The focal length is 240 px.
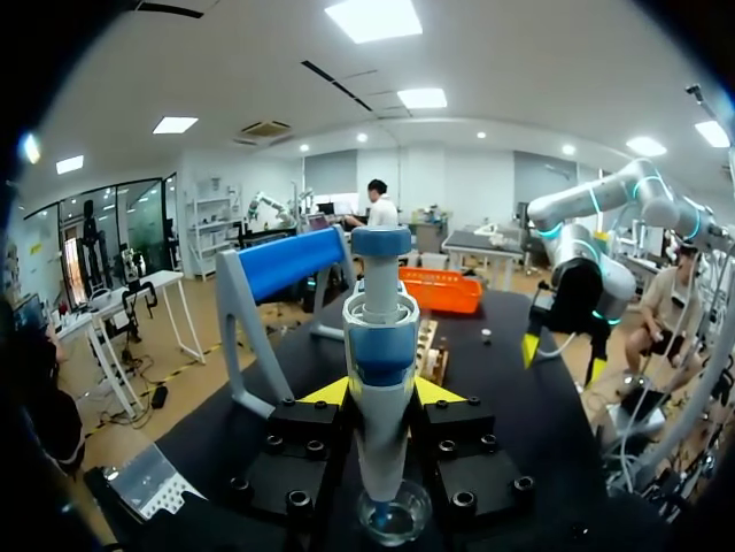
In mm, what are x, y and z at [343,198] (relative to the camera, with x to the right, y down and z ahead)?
(-925, -2303, 5940)

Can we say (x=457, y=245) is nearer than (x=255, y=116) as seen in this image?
Yes

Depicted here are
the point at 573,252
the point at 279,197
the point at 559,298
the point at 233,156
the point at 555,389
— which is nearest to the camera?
the point at 559,298

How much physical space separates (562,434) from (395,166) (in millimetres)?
5908

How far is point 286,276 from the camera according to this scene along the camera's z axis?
341 mm

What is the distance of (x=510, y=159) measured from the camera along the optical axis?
430.2cm

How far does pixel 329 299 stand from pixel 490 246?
1.844 meters

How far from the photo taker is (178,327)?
202.7cm

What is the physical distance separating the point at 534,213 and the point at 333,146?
222.95 inches

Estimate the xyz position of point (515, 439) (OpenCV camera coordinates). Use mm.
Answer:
(209, 235, 282)

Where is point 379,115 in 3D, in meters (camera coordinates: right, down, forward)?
(-0.008, -2.845, 3.303)

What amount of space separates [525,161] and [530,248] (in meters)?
2.106

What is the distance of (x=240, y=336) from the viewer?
77.84 inches

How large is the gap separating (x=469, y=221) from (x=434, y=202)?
0.864 m

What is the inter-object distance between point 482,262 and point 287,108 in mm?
4196

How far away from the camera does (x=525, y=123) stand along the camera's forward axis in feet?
8.954

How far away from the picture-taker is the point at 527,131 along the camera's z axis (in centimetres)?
291.1

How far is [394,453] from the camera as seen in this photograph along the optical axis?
10.0cm

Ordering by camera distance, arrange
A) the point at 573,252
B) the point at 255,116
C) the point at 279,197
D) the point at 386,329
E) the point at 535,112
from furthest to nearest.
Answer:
1. the point at 279,197
2. the point at 255,116
3. the point at 535,112
4. the point at 573,252
5. the point at 386,329

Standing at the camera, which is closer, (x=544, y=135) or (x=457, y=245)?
(x=457, y=245)

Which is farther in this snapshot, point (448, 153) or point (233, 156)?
point (448, 153)

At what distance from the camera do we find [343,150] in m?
5.491

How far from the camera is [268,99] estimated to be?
7.252 feet
